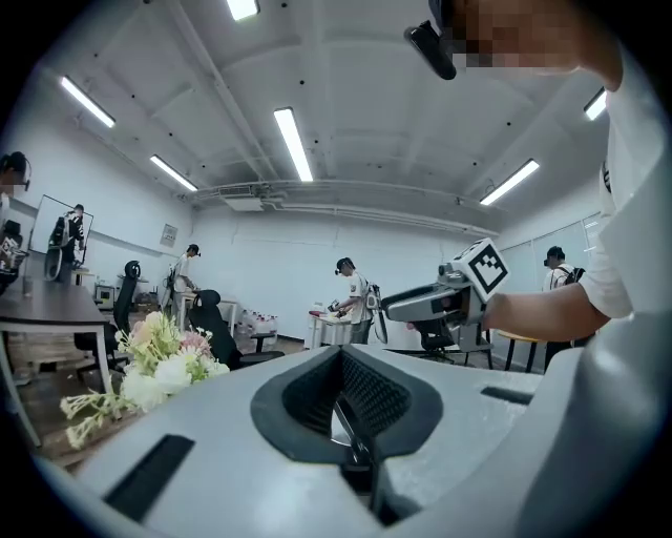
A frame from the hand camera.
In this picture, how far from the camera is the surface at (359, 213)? Roughly 3.24 meters.
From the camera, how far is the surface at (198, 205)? 3.97 meters.
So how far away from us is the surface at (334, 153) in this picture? Approximately 2.86 meters.
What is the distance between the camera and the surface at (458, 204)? I'd estimate 2.42 meters.
